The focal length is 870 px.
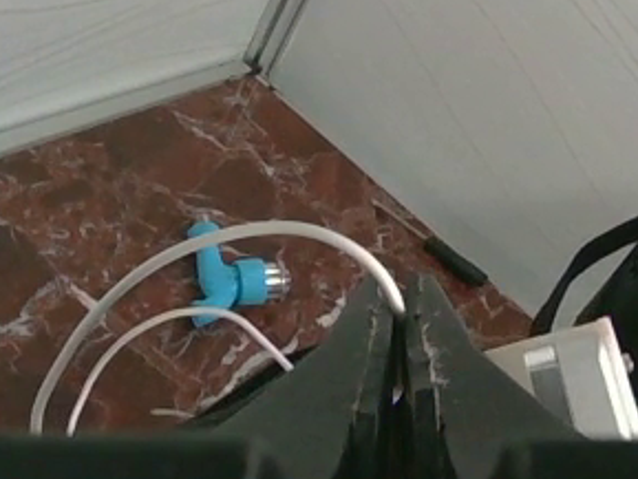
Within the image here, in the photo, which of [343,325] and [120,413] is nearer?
[343,325]

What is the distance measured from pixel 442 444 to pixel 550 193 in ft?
2.79

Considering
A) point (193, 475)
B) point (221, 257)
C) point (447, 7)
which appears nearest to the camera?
point (193, 475)

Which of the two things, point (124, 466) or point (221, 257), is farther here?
point (221, 257)

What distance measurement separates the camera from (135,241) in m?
0.73

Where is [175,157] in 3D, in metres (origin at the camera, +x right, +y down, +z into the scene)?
(-0.133, -0.078, 0.823)

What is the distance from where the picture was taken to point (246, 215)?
809mm

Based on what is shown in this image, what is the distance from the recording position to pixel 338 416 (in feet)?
0.28

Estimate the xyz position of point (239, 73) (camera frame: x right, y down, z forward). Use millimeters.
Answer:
(-88, -189, 983)

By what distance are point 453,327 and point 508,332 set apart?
75.7 cm

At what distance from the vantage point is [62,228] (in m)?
0.71

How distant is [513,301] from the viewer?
2.957 ft

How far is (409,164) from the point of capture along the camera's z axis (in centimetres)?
98.1

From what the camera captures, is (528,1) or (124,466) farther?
(528,1)

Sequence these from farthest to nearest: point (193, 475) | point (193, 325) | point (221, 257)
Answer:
point (221, 257), point (193, 325), point (193, 475)

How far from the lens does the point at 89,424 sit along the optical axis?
601 mm

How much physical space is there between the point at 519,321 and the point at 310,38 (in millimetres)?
402

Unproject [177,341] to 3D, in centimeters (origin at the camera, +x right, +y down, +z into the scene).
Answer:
(-10.6, 7.6, 67.7)

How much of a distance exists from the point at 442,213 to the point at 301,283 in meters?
0.26

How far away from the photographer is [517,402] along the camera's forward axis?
89 millimetres

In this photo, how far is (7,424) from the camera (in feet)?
1.90

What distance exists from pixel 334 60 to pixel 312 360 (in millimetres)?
911

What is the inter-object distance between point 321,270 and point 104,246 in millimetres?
195
